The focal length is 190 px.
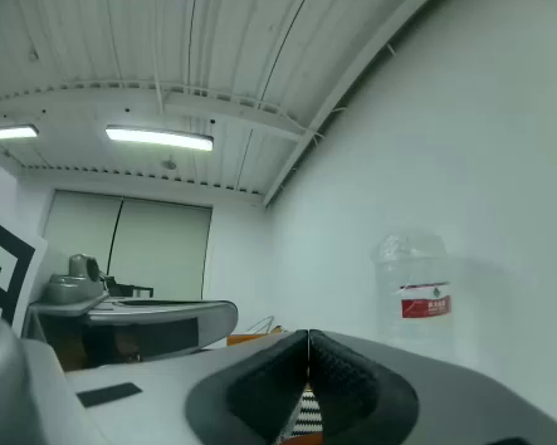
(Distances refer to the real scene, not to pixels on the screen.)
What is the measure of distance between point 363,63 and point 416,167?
3.001 ft

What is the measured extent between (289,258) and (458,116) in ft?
6.412

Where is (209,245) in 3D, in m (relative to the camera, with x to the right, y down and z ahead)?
(-1.084, 0.351, 2.952)

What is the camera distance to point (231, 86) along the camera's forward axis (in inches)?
59.52

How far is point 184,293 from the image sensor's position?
273.4 centimetres

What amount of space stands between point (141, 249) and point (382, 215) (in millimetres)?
3357

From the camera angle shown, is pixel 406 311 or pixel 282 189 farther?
pixel 282 189

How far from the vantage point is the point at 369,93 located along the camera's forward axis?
116.6 centimetres

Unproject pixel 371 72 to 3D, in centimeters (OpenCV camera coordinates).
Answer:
(65.9, -118.7, 115.4)

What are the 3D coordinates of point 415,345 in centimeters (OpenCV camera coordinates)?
(37.6, 35.0, 38.5)

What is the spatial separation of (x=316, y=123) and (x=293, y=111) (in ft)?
0.911

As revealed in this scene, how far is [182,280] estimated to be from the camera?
9.167ft

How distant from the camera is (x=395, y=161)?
2.857ft

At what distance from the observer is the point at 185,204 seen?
3.180m

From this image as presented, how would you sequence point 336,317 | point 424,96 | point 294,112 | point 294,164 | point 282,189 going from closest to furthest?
point 424,96, point 336,317, point 294,112, point 294,164, point 282,189

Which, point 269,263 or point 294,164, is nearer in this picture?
point 294,164

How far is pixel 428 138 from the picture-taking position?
681mm

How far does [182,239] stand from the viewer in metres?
3.000

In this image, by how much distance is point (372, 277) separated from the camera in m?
0.913

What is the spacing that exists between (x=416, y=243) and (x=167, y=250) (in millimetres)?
3271

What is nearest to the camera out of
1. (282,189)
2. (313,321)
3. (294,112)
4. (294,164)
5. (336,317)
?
(336,317)

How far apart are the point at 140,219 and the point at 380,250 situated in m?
3.554

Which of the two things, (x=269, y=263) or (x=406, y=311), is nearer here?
(x=406, y=311)
